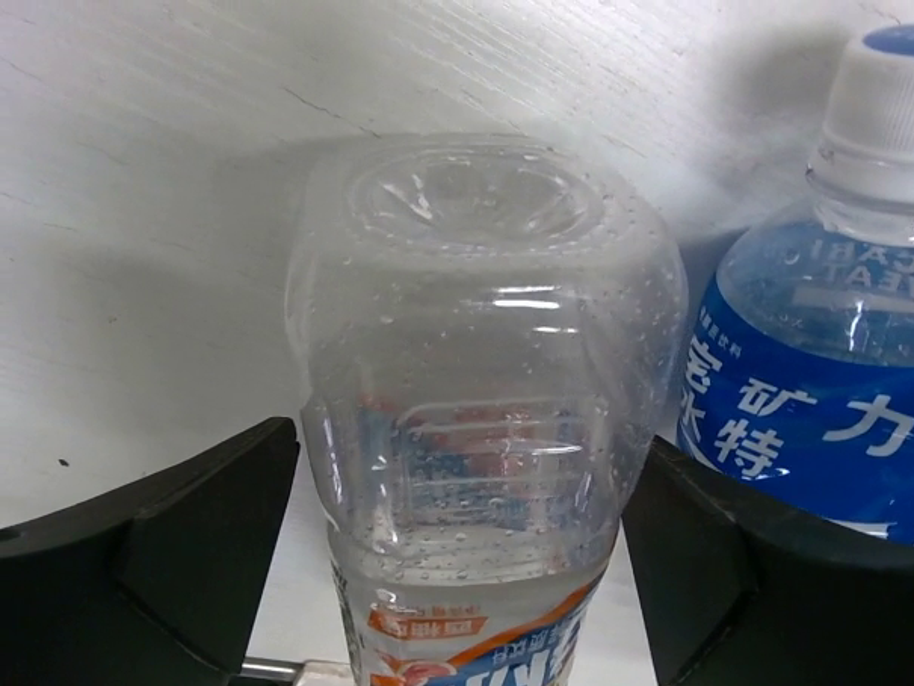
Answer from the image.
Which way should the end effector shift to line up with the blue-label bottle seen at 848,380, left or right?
right
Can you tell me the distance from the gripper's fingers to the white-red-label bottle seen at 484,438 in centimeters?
roughly 5.0 cm
